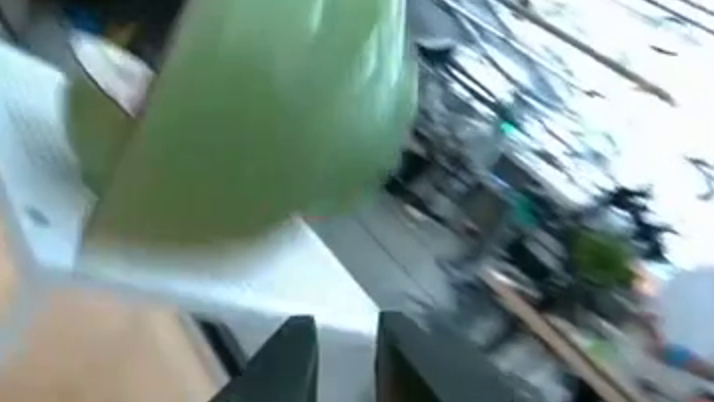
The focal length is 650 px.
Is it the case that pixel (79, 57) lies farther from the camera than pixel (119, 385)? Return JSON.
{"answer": false}
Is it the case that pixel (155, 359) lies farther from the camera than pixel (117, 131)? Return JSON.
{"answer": true}
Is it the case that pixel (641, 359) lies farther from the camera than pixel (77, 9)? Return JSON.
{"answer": true}
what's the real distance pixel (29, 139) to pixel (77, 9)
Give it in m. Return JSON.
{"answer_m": 0.136}
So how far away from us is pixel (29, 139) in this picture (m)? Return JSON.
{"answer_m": 0.319}
